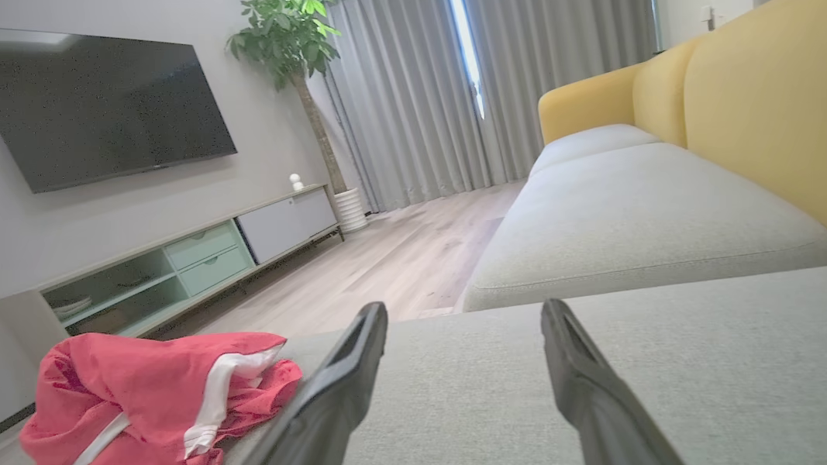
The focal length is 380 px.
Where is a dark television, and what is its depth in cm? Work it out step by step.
Location: (102, 106)
Endpoints: (84, 35), (113, 177)
Apparent span = sqrt((113 - 84)^2 + (177 - 35)^2) = 145 px
Real span: about 75.9 cm
Depth = focal length * real span / apparent span = 380 * 75.9 / 145 = 198.9 cm
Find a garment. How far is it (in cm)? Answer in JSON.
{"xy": [143, 401], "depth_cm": 33.2}
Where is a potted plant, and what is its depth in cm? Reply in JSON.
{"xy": [281, 43], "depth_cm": 286.7}
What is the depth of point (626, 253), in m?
0.580
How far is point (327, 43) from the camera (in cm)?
294.1
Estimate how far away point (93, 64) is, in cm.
188.8
